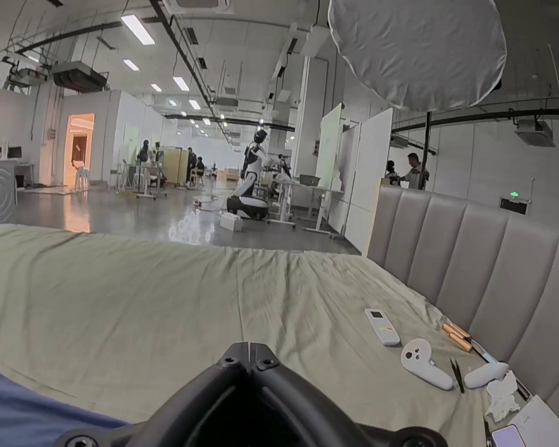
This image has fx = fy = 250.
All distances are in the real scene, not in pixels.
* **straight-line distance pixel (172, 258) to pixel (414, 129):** 9.45 metres
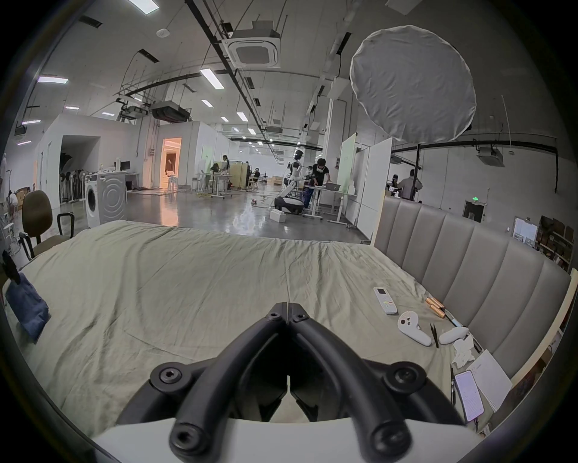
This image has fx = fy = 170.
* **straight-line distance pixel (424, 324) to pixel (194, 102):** 8.63 metres
